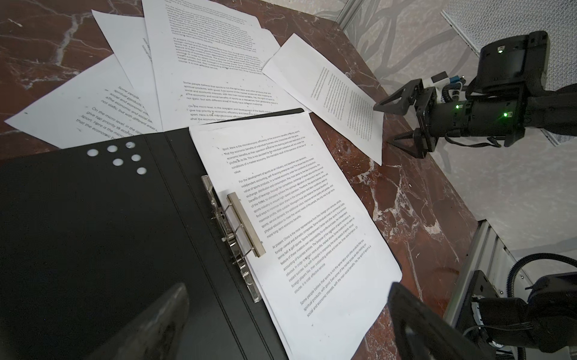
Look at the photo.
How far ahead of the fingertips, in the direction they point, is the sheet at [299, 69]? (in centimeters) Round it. 42
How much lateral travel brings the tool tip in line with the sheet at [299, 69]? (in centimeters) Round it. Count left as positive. -3
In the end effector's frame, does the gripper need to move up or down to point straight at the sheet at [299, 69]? up
